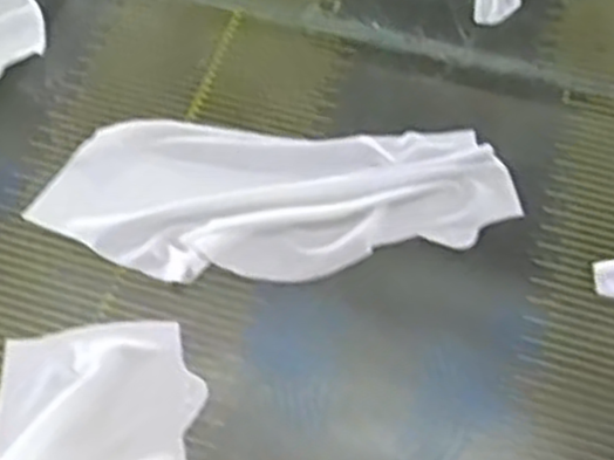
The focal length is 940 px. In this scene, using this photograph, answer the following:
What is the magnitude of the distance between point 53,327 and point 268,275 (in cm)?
19.8

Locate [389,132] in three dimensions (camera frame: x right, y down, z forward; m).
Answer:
(0.080, -0.098, 0.960)

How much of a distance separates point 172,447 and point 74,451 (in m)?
0.08

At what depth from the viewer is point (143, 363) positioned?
0.79 meters

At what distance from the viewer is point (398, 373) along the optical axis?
0.83 m

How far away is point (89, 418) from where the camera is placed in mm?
751

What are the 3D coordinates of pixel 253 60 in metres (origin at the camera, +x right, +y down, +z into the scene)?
(-0.059, -0.178, 0.983)

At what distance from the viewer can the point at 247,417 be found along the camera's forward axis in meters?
0.79

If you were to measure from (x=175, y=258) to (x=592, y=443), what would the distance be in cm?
38.8

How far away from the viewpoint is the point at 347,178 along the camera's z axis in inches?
36.11

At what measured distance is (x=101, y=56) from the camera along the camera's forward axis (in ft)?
3.21

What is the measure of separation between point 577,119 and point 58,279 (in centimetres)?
54.6

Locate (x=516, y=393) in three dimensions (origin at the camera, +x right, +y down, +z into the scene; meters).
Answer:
(0.176, 0.141, 0.825)

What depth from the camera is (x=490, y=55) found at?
3.379 feet

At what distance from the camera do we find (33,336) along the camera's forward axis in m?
0.80

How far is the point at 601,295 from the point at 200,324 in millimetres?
364

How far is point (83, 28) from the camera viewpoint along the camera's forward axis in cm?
100.6
